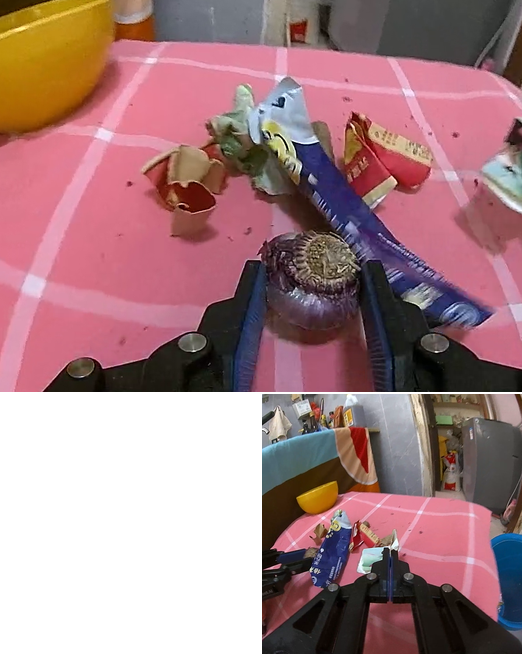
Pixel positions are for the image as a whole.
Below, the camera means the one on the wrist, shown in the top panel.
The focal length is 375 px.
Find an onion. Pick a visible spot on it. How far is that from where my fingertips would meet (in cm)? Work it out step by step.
Where the fingertips would meet: at (308, 273), depth: about 13.1 cm
Onion: at (312, 284), depth: about 12.0 cm
Forward = object depth - fingertip depth = 12.0 - 13.1 = -1.1 cm
Right of the fingertips: about 0.1 cm
Down from the fingertips: about 0.1 cm
Straight-line distance = sqrt(forward^2 + right^2 + down^2) = sqrt((-1.1)^2 + 0.1^2 + 0.1^2) = 1.1 cm
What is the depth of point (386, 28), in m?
1.097
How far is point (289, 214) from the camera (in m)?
0.181
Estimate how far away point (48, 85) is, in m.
0.173
